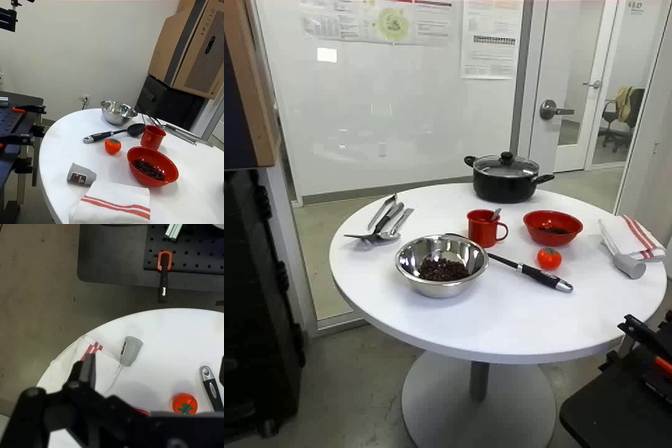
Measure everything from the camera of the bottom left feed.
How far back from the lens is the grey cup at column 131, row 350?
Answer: Maybe 58.3 cm.
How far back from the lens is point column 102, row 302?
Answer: Maybe 136.1 cm.
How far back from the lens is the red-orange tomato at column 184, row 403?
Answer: Maybe 55.7 cm.
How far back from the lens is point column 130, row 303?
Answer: Maybe 132.9 cm.
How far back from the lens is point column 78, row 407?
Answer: Maybe 10.3 cm.
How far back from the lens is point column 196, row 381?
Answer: Maybe 58.0 cm.
